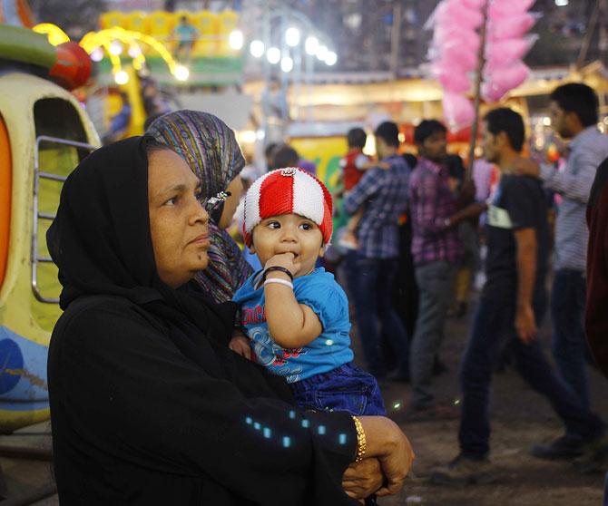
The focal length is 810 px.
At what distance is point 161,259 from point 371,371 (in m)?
5.66

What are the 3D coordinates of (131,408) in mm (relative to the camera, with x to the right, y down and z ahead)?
(-363, 327, 1695)

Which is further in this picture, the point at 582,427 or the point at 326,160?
the point at 326,160

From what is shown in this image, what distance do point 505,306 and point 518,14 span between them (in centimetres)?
680

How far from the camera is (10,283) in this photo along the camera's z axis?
412 centimetres

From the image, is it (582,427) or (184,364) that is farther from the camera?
(582,427)

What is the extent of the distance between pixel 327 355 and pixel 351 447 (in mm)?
451

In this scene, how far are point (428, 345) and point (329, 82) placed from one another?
110ft

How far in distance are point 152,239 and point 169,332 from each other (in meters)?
0.22

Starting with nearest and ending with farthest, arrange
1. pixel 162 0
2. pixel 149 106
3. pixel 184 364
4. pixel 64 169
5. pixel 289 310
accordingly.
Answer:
1. pixel 184 364
2. pixel 289 310
3. pixel 64 169
4. pixel 149 106
5. pixel 162 0

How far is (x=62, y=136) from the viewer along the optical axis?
4988mm

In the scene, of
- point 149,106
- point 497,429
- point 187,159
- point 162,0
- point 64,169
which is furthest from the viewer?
point 162,0

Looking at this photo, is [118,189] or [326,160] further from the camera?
[326,160]

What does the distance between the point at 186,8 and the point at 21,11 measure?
125 ft

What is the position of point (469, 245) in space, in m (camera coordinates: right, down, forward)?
(2.24, -0.10, 10.94)

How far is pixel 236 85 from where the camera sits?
3038 cm

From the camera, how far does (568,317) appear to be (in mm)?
5359

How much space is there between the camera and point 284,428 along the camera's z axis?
178cm

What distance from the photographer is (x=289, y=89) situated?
3753 cm

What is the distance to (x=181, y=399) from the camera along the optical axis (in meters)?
1.70

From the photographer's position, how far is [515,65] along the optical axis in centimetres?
1121

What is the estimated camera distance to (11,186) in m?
4.21

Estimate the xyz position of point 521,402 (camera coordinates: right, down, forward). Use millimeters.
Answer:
(1811, 1244, 6723)
